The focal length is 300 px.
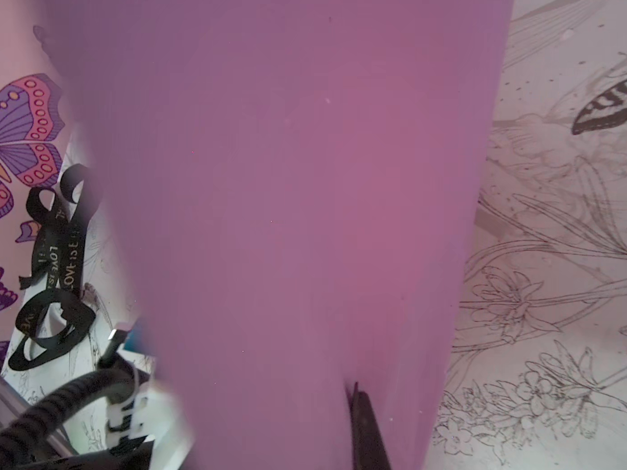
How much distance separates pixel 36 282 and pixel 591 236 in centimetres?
69.5

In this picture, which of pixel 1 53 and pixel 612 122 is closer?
pixel 612 122

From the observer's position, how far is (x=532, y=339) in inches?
6.72

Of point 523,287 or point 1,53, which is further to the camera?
point 1,53

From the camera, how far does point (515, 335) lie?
17.6cm

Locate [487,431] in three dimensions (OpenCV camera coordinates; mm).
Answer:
(108, 115, 175)

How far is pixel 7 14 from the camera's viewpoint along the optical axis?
0.56m

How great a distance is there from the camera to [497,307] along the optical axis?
7.23 inches

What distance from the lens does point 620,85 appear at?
168 mm

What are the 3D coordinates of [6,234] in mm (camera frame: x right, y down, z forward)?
(-514, 1, 584)

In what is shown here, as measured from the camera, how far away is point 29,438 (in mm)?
95

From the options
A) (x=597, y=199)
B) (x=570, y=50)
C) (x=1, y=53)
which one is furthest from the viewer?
(x=1, y=53)

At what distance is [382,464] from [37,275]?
62.4cm

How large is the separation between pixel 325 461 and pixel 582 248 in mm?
191

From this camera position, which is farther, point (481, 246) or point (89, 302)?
point (89, 302)

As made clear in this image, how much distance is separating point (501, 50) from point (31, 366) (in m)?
0.65

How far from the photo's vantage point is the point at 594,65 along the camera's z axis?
6.97 inches

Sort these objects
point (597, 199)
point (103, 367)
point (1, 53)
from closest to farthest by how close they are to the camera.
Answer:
1. point (103, 367)
2. point (597, 199)
3. point (1, 53)

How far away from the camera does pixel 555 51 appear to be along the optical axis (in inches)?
7.53

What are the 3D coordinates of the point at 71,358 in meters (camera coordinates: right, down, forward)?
(-0.315, 0.154, 0.442)

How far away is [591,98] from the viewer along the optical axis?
0.17 meters

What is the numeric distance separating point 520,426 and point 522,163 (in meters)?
0.16

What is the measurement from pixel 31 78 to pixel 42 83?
1.4 cm
